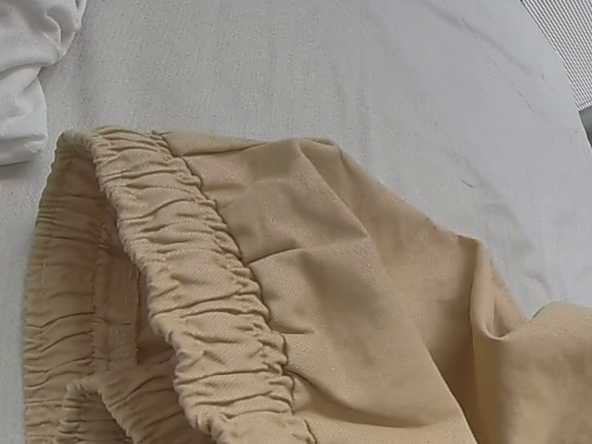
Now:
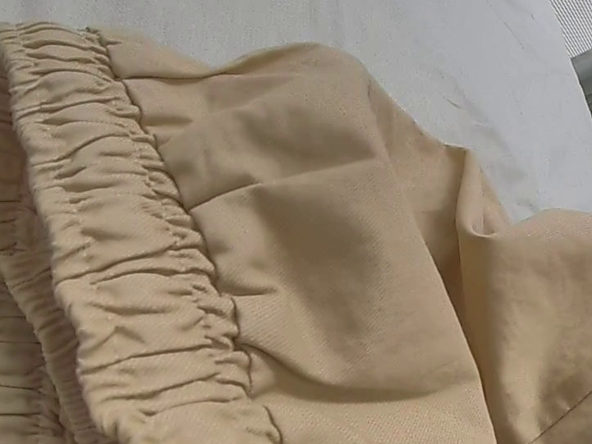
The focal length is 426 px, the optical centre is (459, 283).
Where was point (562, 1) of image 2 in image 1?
[573, 56]
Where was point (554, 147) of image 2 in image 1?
[562, 211]
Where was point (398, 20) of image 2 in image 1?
[418, 104]
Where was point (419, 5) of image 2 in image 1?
[437, 85]
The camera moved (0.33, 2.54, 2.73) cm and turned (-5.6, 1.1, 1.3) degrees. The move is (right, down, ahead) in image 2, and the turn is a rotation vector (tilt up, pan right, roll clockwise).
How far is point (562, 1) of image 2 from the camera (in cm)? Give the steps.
Match in image 1: (573, 56)
Lens distortion: too large to triangulate
Depth ≈ 143.6 cm
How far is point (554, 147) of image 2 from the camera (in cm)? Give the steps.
Match in image 1: (562, 211)
Lens distortion: too large to triangulate
Depth ≈ 61.9 cm
